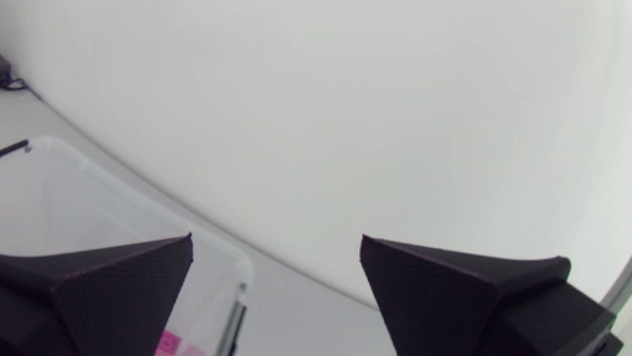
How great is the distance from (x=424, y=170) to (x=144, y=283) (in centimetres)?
47.8

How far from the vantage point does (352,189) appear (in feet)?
1.632

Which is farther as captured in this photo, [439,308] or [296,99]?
[296,99]

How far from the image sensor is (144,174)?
524mm

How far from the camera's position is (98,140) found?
50.8cm

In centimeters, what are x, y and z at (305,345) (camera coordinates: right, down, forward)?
(-0.9, 26.7, 39.4)

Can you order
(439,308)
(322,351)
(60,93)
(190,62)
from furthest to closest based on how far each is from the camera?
1. (60,93)
2. (190,62)
3. (322,351)
4. (439,308)

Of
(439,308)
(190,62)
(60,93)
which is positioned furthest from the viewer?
(60,93)

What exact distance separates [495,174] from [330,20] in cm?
40.4

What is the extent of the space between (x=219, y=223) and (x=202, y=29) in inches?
14.95

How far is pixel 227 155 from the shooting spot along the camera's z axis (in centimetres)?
49.6

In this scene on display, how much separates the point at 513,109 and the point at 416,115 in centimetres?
20.3

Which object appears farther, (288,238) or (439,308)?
(288,238)

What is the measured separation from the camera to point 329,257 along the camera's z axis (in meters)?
0.550

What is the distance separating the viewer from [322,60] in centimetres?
42.6

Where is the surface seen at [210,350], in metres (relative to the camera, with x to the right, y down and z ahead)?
(-0.074, 0.129, 0.169)

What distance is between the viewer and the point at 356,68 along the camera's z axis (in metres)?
0.426

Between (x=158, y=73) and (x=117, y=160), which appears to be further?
(x=117, y=160)

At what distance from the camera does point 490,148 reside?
0.447 m

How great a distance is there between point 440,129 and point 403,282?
0.429 metres

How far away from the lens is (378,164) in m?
0.478

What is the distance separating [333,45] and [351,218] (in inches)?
12.02

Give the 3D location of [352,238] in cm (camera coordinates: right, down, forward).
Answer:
(7.1, 11.6, 53.1)
